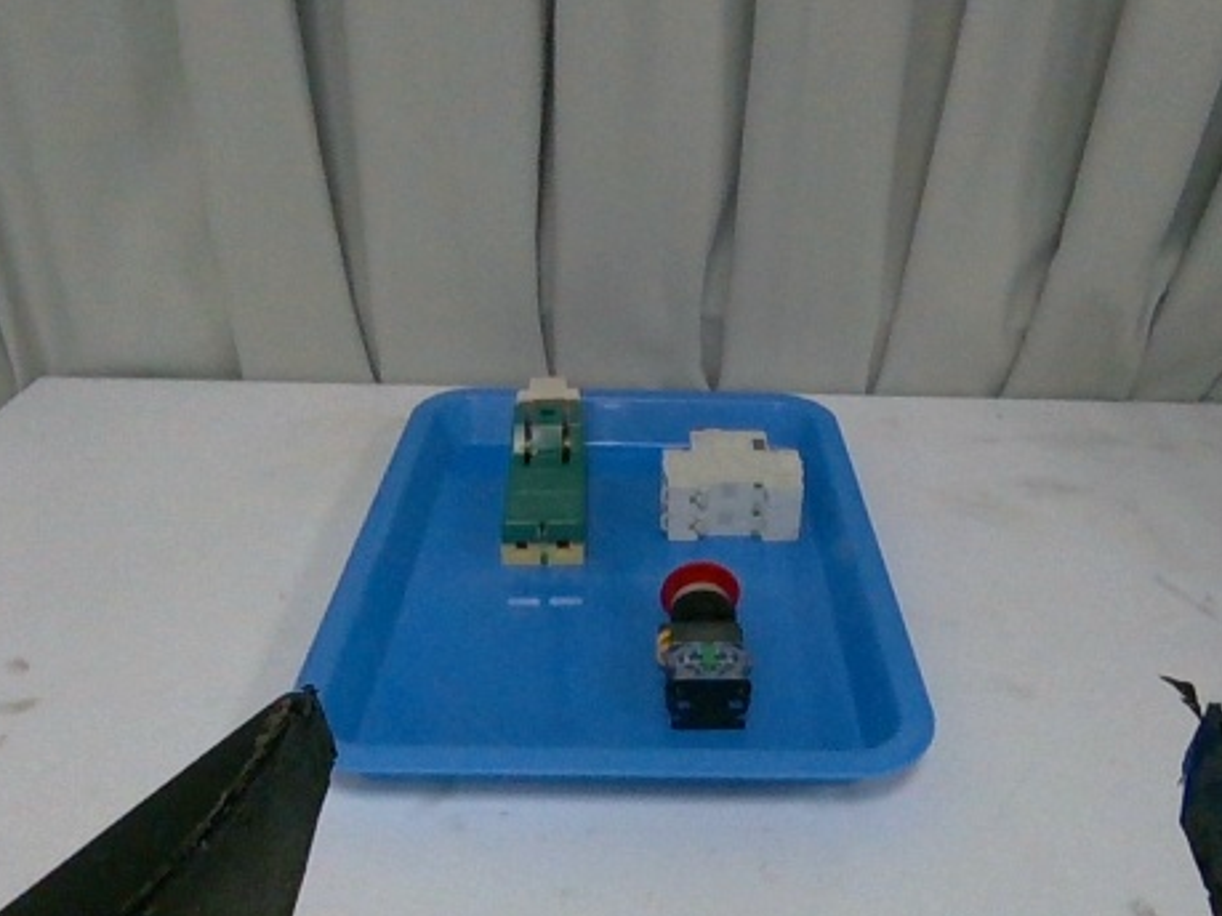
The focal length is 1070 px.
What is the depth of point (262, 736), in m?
0.088
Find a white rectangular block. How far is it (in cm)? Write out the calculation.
Location: (728, 491)
Edge pixels: (663, 483), (801, 487)
Span in the image = sqrt((801 - 663)^2 + (487 - 483)^2) = 138 px
Real span ≈ 7.5 cm
Distance from the camera = focal length * real span / span in the image = 1070 * 7.5 / 138 = 58.2 cm
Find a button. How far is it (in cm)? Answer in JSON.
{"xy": [706, 648], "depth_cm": 46.1}
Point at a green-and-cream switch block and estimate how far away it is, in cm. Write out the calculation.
Location: (549, 475)
Edge pixels: (509, 472), (587, 472)
Span in the image = 587 - 509 = 78 px
Real span ≈ 4.3 cm
Distance from the camera = focal length * real span / span in the image = 1070 * 4.3 / 78 = 59.0 cm
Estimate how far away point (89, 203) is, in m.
0.653
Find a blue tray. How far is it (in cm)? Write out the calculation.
Location: (424, 664)
Edge pixels: (344, 576), (892, 589)
Span in the image = sqrt((892 - 344)^2 + (589 - 576)^2) = 548 px
Real span ≈ 25.8 cm
Distance from the camera = focal length * real span / span in the image = 1070 * 25.8 / 548 = 50.4 cm
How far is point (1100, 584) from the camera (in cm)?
56.3
